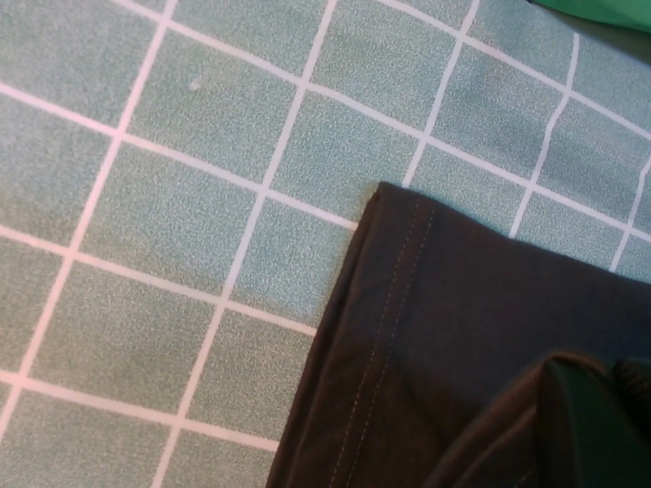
Q: Is point [72, 376] at less than 0.3 metres from the camera?
(A) Yes (B) No
A: A
Q: Distance of point [148, 95] from the lens?
(A) 1.391 metres (B) 0.191 metres (C) 0.718 metres (D) 0.370 metres
A: B
Q: Which is further off, point [53, 144] or point [471, 153]?
(A) point [471, 153] (B) point [53, 144]
A: A
Q: Judging by depth only, is point [190, 141] nearer to the viewer than point [584, 209]?
(A) No (B) Yes
A: B
Q: I want to know how far point [346, 59] is from the camera.
(A) 0.021 metres (B) 0.207 metres (C) 0.045 metres (D) 0.096 metres
A: B
Q: I'm wondering how far point [72, 376] is from point [584, 209].
(A) 0.405 metres (B) 0.187 metres
A: B
Q: Can you measure point [471, 153] to point [148, 95]?
(A) 0.111 metres (B) 0.189 metres (C) 0.038 metres (D) 0.065 metres
A: A
